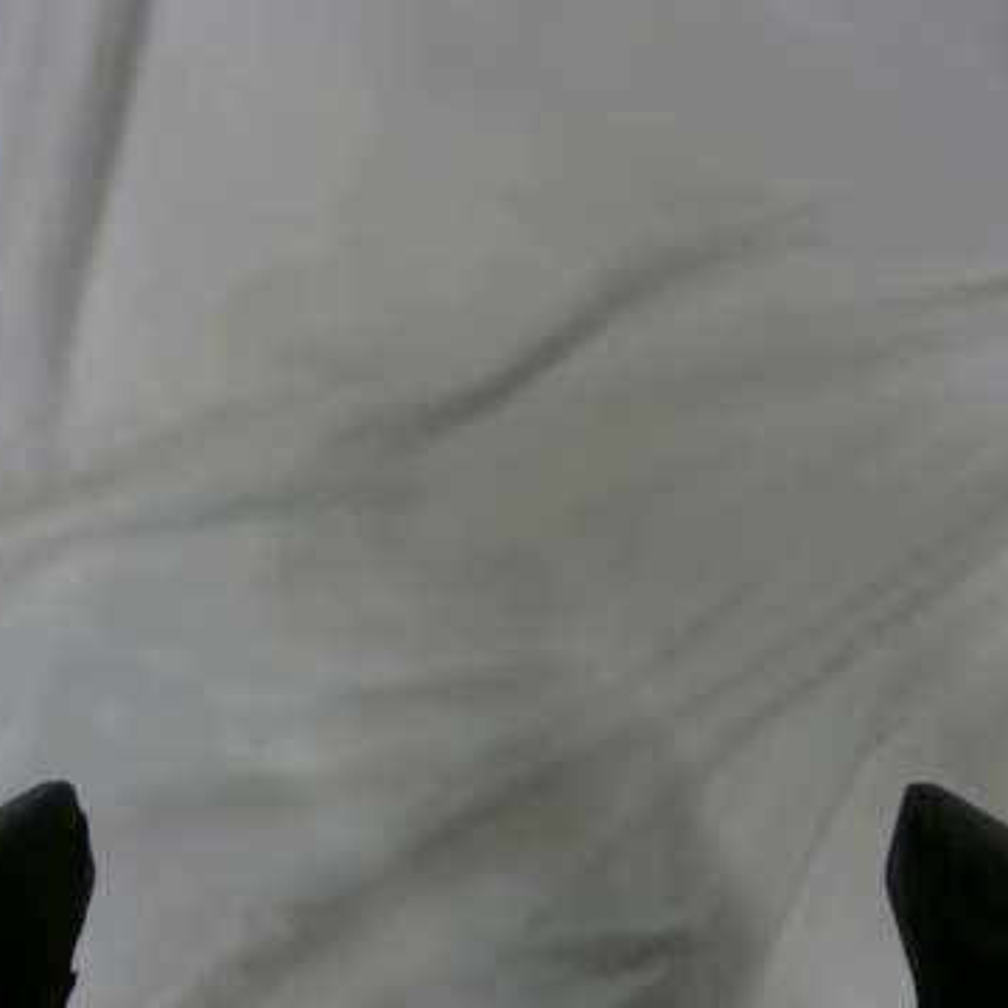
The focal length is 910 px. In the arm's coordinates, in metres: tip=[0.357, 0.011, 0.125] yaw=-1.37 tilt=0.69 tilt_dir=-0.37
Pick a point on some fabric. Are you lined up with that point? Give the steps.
Fabric: pixel (491, 443)
Going straight down, the gripper lands at: (260, 700)
Offset right in the image ~ 0.061 m
Offset up in the image ~ 0.068 m
Image right, in the arm's axes = (cos(yaw), sin(yaw)) = (cos(-1.37), sin(-1.37)) = (0.199, -0.980)
Image up, in the arm's axes = (-sin(yaw), cos(yaw)) = (0.980, 0.199)
Move = offset right * image right + offset up * image up = 0.061 * (0.199, -0.980) + 0.068 * (0.980, 0.199) = (0.079, -0.046) m
Goal = tip + move = (0.357, 0.011) + (0.079, -0.046) = (0.436, -0.035) m
Distance to move = sqrt(0.079**2 + (-0.046)**2) = 0.091 m
Lined up (within 0.02 m)? 0.091 >= 0.02, so no
